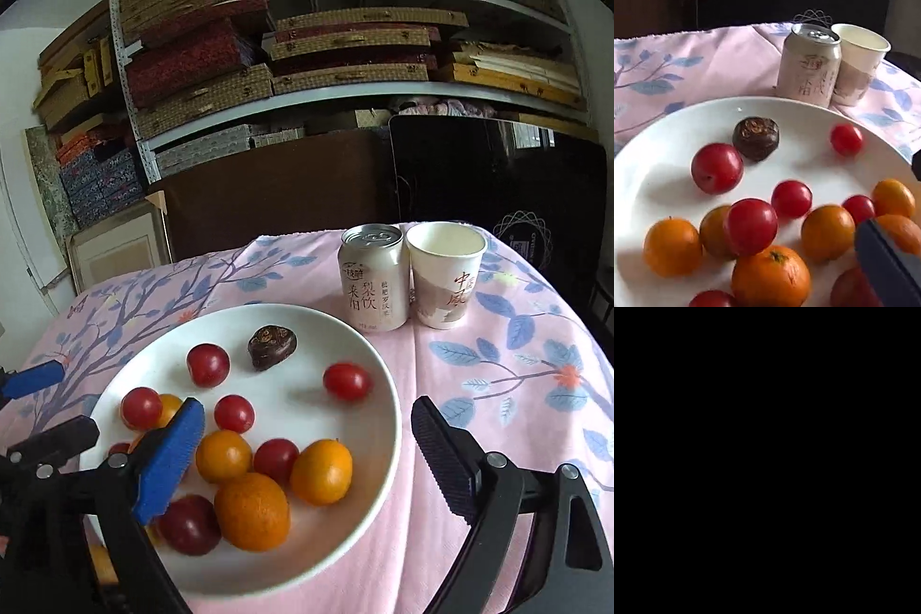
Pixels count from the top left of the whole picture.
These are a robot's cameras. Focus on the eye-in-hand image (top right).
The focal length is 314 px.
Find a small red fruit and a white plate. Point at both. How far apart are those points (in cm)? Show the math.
Small red fruit: pixel (847, 139), depth ~ 26.4 cm
White plate: pixel (630, 193), depth ~ 21.5 cm
Gap across the image ~ 18.0 cm
Depth gap = 26.4 - 21.5 = 4.9 cm
Total distance = sqrt(gap across the image**2 + depth gap**2) = sqrt(18.0**2 + 4.9**2) = 18.7 cm
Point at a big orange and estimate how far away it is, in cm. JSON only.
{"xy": [771, 277], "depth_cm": 15.1}
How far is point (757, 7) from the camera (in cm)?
102.9
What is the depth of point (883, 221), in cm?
17.9
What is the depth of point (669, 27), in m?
0.998
